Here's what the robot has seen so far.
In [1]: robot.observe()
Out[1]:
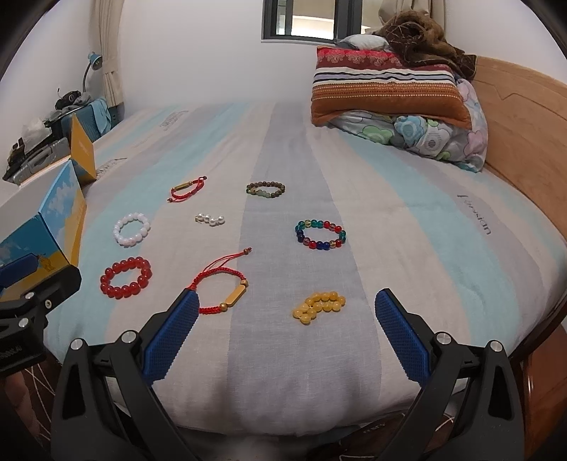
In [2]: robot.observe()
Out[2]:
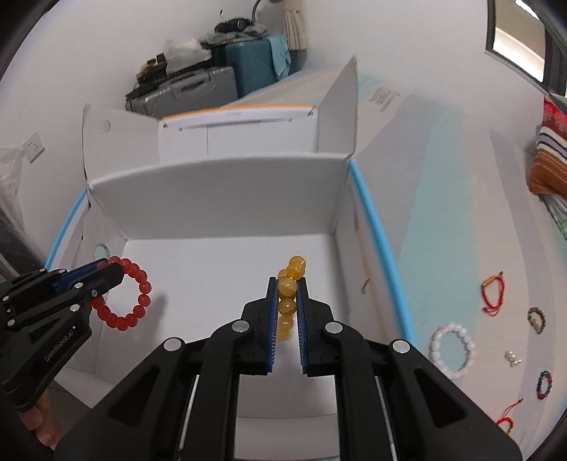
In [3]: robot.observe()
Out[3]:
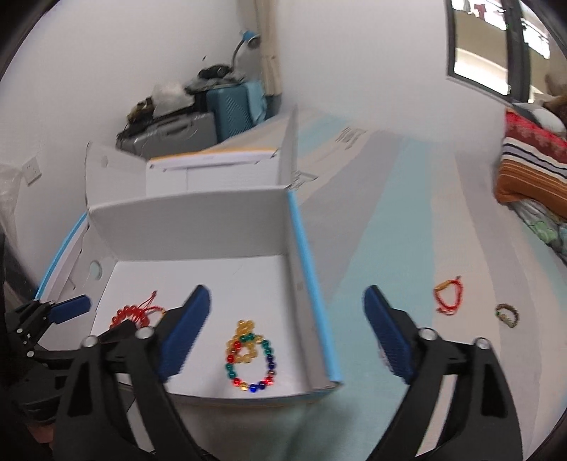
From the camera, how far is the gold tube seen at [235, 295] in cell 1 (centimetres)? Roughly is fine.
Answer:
22
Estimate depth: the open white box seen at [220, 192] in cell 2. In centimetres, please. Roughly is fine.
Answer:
23
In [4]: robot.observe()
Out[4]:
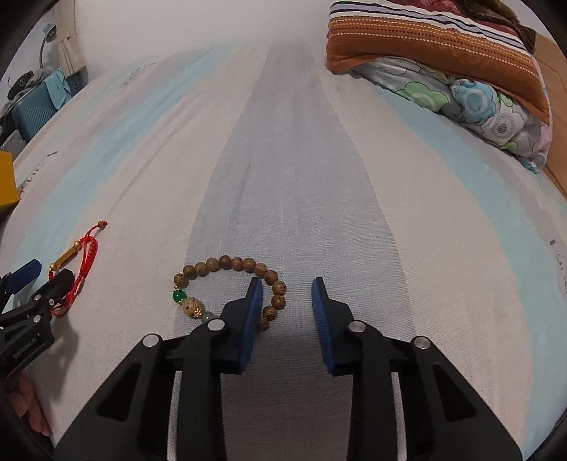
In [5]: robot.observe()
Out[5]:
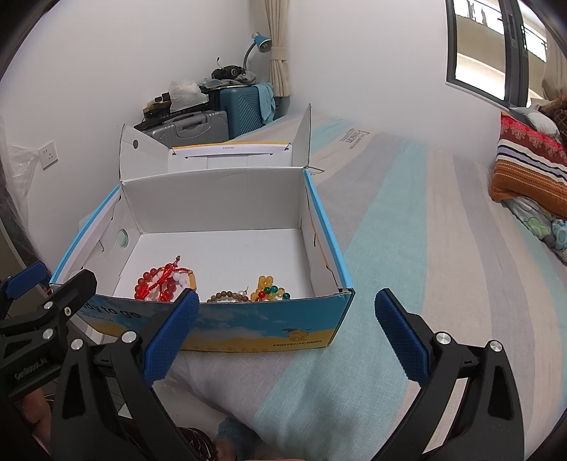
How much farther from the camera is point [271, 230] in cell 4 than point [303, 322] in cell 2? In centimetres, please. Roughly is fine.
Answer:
7
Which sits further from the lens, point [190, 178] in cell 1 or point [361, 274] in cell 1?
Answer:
point [190, 178] in cell 1
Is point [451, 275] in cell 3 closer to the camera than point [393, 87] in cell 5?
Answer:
yes
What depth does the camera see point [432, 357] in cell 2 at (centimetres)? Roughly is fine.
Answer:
17
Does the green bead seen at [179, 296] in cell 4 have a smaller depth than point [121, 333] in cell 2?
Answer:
yes
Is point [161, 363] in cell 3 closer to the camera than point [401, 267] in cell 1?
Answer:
yes
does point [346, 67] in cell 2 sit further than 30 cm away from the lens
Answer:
no
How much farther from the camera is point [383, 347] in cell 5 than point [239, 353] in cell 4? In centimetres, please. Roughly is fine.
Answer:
16
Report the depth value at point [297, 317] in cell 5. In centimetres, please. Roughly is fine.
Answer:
18
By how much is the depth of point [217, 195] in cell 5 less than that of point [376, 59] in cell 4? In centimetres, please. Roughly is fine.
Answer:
6
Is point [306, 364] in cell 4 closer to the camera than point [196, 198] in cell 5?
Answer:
yes
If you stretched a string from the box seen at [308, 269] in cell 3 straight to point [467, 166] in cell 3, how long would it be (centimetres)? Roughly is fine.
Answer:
107
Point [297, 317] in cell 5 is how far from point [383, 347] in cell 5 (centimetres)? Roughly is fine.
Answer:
14
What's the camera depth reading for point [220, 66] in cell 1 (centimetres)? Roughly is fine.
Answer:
96
